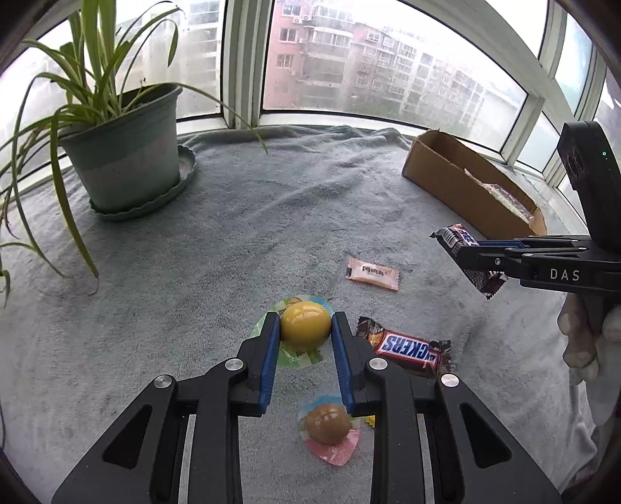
Query: The spot at pixel x=145, y=218 and the cardboard box at x=446, y=175: which is further from the camera?
Result: the cardboard box at x=446, y=175
Query: Are the camera and the potted plant at x=124, y=155 more than 0.06 m apart?
Result: yes
Query: Need depth of the spot at pixel x=174, y=384 from the camera. Round it.
Result: approximately 0.06 m
Query: Estimate the distance from the camera to the brown jelly cup at x=328, y=424. Round it.
Result: approximately 0.11 m
Query: Find which of the pink candy packet at x=372, y=273 and the yellow jelly cup at x=305, y=325 lies farther from the camera.
Result: the pink candy packet
